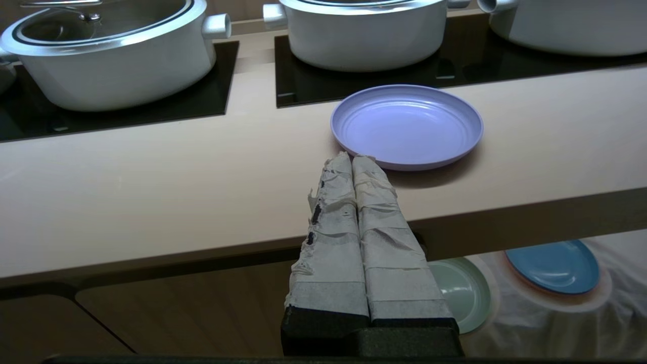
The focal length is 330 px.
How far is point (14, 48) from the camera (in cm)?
49.0
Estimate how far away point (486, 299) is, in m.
0.69
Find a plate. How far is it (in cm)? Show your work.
Location: (407, 124)
Edges: (331, 128), (483, 128)
Size in the image = 483 - 331 = 152 px
True size ≈ 19.5 cm
Distance from the camera = focal length · true size / size in the image = 330 · 19.5 / 152 = 42.3 cm
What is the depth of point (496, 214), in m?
0.35
